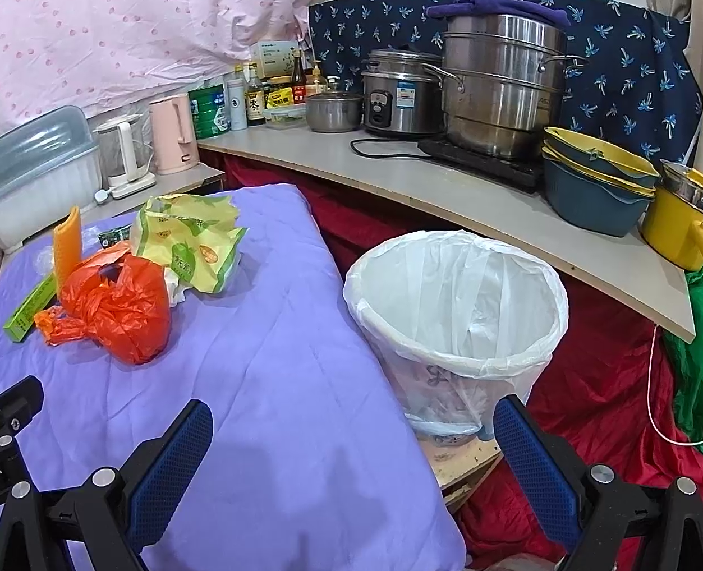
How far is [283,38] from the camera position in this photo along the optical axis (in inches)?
46.26

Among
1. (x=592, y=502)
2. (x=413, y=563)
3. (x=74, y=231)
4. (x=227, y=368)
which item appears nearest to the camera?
(x=592, y=502)

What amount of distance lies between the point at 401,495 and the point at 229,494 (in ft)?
0.42

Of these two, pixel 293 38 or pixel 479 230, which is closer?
pixel 479 230

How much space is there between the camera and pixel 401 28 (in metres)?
0.94

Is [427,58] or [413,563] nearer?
[413,563]

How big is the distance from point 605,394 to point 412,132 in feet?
2.61

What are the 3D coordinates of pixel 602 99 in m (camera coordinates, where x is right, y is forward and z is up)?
(0.682, 0.664, 0.524)

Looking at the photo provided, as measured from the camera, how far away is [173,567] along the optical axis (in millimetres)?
157

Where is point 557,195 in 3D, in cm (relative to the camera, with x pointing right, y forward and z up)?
(35.9, 51.8, 16.3)

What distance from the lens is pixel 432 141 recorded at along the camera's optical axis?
72.0cm

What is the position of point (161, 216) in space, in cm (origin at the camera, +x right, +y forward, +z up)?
(-21.9, 35.4, 8.2)

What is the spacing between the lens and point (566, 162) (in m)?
0.46

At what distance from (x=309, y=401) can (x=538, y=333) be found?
286 millimetres

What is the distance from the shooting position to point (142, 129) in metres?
0.92

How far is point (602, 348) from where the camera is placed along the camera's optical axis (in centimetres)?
49.7

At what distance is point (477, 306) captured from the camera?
1.615 feet

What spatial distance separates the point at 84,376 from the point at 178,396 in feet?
0.42

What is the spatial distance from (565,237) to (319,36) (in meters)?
1.30

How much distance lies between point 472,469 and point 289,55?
1514 mm

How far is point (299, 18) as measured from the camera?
1.13 meters

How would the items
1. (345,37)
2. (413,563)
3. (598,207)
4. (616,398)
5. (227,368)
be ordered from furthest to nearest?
(345,37) → (616,398) → (598,207) → (227,368) → (413,563)
